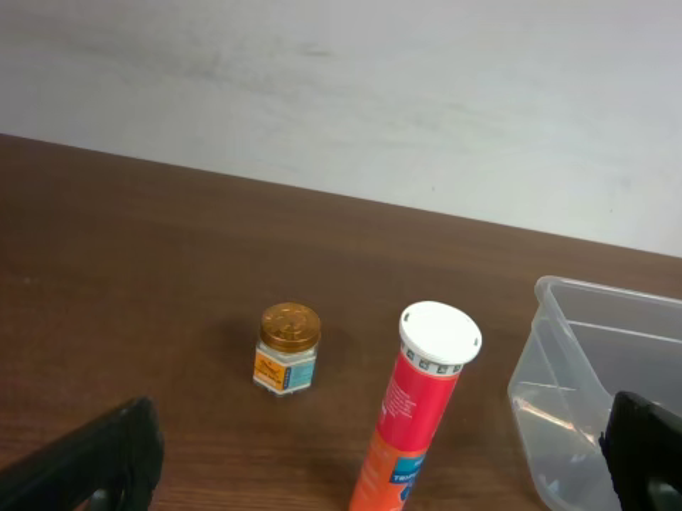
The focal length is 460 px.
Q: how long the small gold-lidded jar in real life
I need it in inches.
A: Maybe 2.4 inches.
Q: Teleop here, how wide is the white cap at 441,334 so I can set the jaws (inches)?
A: About 1.3 inches across.
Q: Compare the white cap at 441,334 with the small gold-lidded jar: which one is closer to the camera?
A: The white cap is closer.
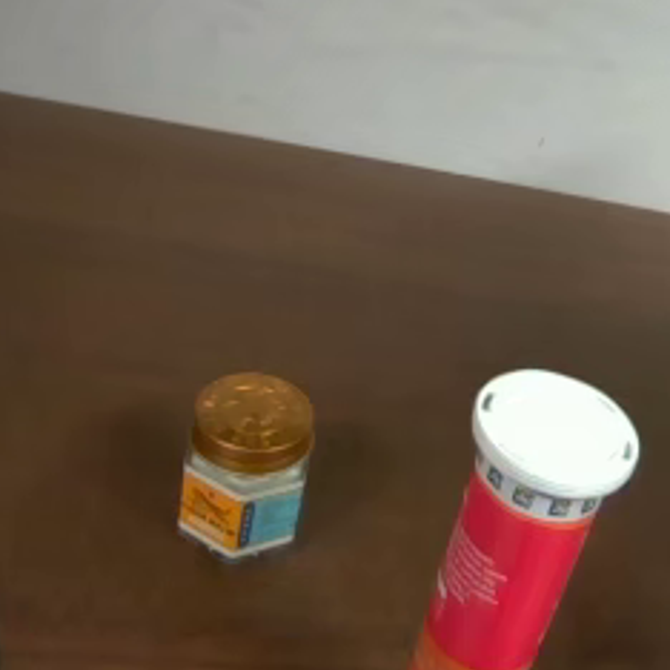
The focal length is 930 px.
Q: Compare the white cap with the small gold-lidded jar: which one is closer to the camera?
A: The white cap is closer.
